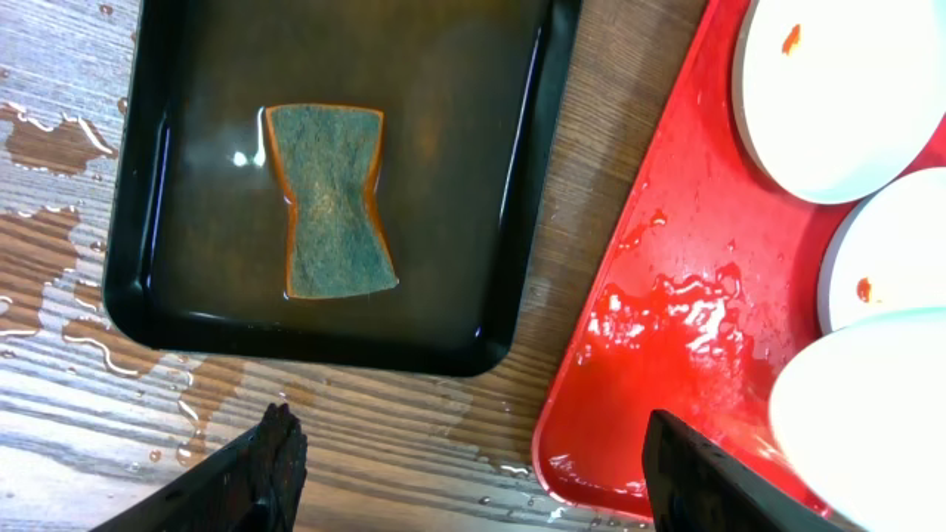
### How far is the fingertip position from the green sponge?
16.4 centimetres

